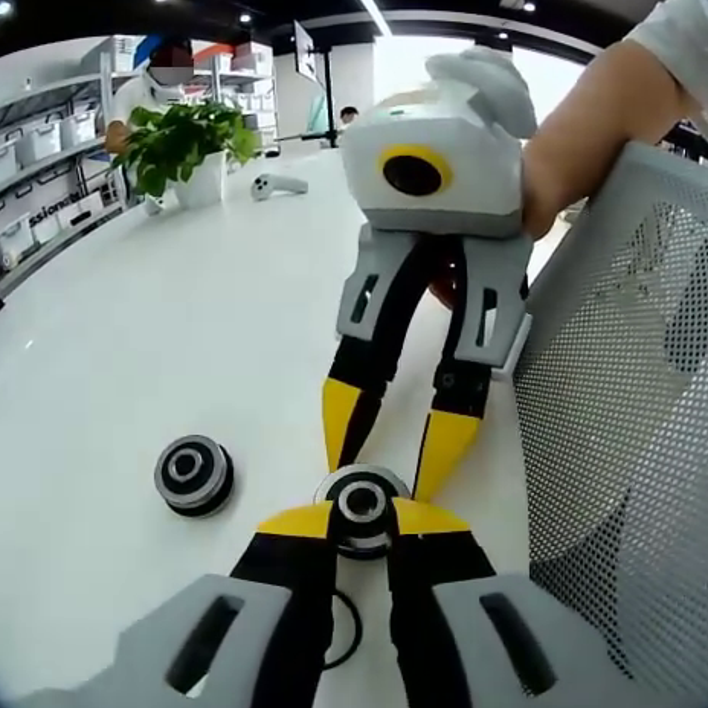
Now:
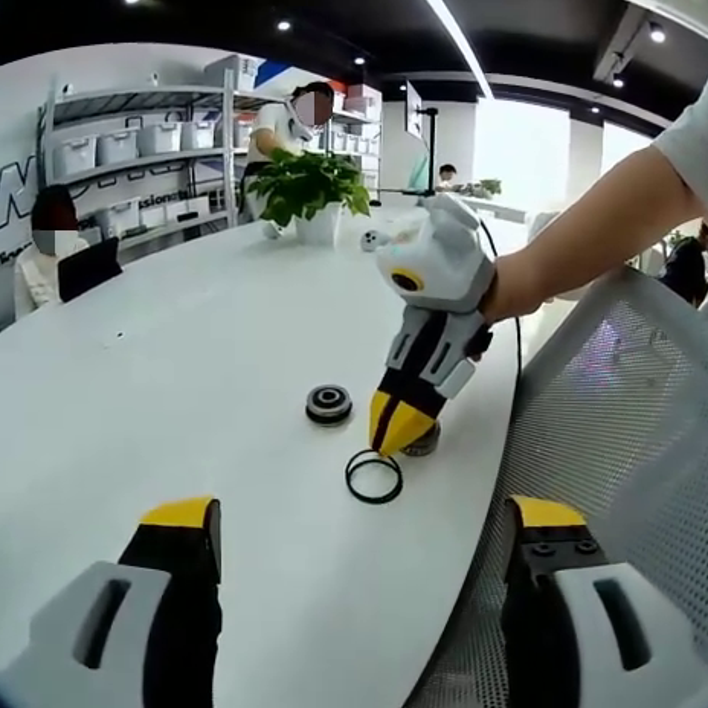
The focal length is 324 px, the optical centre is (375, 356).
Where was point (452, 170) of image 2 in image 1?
[353, 111]
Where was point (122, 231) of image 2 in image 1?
[18, 254]
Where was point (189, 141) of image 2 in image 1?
[70, 137]
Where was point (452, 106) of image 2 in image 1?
[347, 49]
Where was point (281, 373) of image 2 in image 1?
[132, 415]
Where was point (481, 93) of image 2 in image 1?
[378, 32]
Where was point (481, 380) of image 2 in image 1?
hidden
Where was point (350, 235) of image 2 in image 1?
[238, 187]
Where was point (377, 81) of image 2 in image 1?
[266, 37]
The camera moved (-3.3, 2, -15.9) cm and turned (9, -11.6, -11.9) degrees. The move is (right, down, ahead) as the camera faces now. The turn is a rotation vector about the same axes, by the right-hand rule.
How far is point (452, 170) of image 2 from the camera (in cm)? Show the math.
In image 1: (353, 111)
Lens distortion: too large to triangulate
Depth by eye ≈ 409.1 cm
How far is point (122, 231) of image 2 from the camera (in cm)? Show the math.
In image 1: (18, 254)
Lens distortion: too large to triangulate
Depth by eye ≈ 160.2 cm
